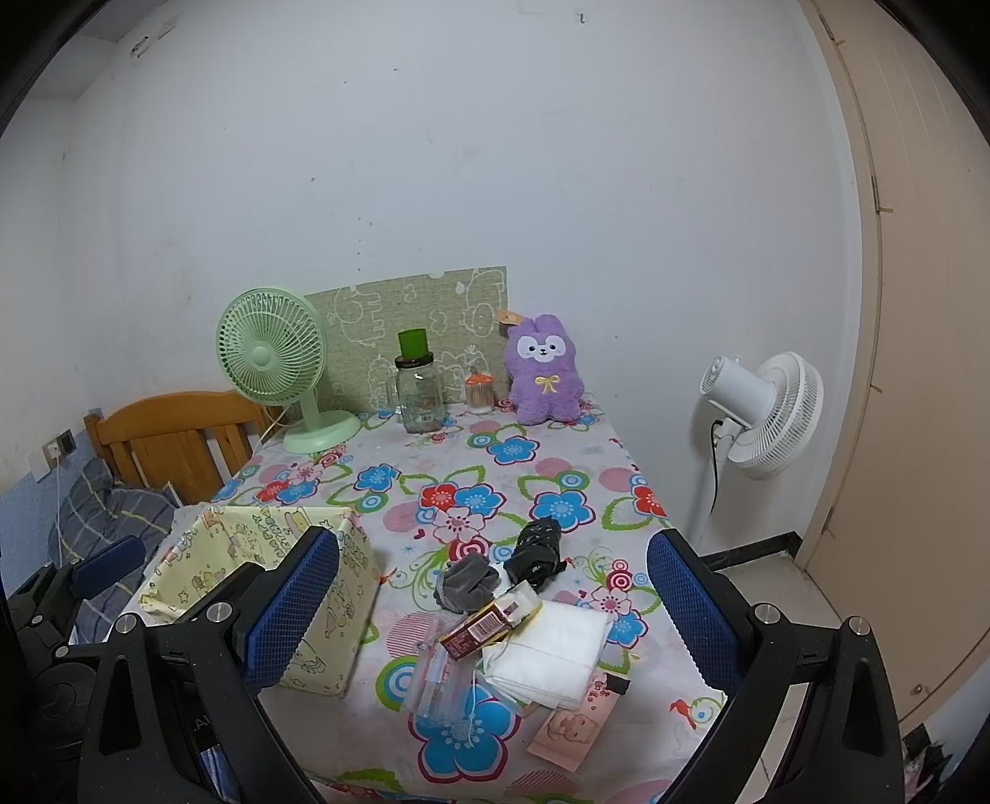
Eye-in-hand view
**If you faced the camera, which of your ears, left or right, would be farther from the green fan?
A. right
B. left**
B.

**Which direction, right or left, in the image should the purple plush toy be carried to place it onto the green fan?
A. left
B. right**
A.

